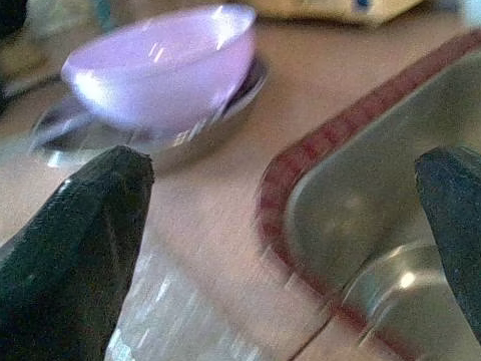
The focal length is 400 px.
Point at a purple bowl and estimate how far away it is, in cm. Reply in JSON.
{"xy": [159, 75], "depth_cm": 24.8}
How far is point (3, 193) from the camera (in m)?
0.296
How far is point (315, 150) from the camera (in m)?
0.265
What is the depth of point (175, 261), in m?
0.198
